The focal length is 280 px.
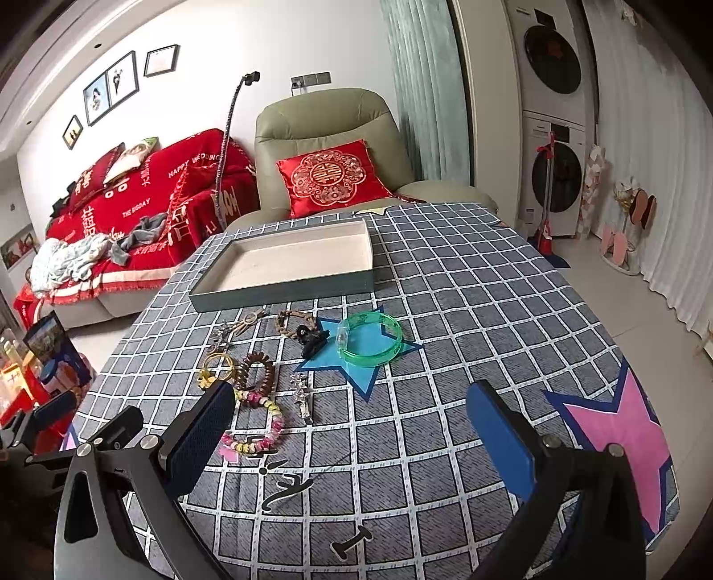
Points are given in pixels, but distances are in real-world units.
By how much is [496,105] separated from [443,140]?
1.067 ft

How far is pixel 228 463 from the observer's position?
0.200 meters

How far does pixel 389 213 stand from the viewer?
62.5cm

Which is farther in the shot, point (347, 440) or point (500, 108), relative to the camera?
point (500, 108)

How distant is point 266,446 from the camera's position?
21.2 cm

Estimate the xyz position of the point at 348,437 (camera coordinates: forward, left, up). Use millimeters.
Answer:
(215, 1, -113)

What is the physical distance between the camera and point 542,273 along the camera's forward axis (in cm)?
35.5

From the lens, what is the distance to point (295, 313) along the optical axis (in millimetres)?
359

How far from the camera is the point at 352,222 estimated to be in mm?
527

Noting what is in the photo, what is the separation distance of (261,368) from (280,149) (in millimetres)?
1247

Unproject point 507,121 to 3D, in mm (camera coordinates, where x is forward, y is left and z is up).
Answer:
(885, -722, 836)

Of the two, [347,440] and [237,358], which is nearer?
[347,440]

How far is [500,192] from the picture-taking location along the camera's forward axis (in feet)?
3.594

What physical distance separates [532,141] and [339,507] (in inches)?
72.76

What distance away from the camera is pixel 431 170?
123.1 centimetres

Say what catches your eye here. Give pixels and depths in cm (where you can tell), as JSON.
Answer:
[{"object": "pastel bead bracelet", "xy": [263, 421]}, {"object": "empty grey tray", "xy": [285, 292], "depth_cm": 37.5}, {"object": "silver pin", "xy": [302, 397], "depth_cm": 25.3}, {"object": "brown bead bracelet", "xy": [256, 373]}, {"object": "green bangle", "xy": [369, 339]}, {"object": "black clip", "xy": [312, 341], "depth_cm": 30.0}]

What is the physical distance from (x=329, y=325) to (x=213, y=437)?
0.841 ft
